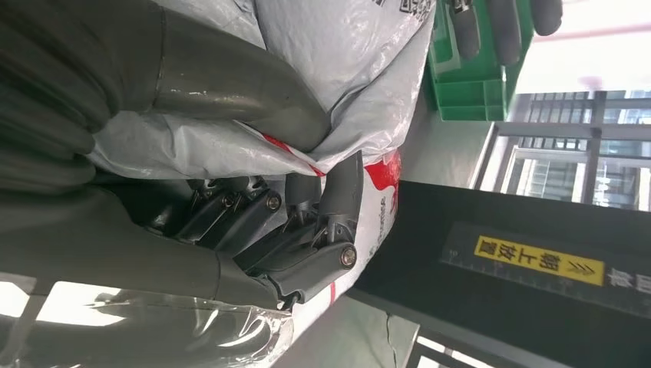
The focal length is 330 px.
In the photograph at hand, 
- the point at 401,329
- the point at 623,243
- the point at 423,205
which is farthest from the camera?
the point at 401,329

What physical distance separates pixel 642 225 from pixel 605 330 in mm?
87

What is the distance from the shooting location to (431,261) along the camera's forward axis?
27.4 cm

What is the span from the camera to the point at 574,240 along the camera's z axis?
0.241m

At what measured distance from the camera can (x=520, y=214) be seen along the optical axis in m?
0.274

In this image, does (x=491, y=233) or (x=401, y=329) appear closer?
(x=491, y=233)

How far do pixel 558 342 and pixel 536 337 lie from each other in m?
0.012

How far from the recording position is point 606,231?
0.237 metres

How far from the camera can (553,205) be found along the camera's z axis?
269mm

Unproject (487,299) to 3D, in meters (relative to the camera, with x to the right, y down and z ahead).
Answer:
(0.118, 0.080, 0.237)

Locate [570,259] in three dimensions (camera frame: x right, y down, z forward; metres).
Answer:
(0.175, 0.051, 0.233)

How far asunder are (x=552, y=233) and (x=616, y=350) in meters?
0.085

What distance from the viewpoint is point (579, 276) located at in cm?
22.4

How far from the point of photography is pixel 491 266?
0.824 feet

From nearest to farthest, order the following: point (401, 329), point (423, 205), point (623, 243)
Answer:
point (623, 243)
point (423, 205)
point (401, 329)

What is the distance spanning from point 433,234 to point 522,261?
2.78 inches

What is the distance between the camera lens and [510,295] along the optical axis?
9.15 inches

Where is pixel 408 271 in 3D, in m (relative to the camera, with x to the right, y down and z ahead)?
(0.070, 0.070, 0.277)

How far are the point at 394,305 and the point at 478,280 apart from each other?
0.223 feet

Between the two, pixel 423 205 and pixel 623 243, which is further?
pixel 423 205

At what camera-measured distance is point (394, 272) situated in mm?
282

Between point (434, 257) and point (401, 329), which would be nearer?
point (434, 257)
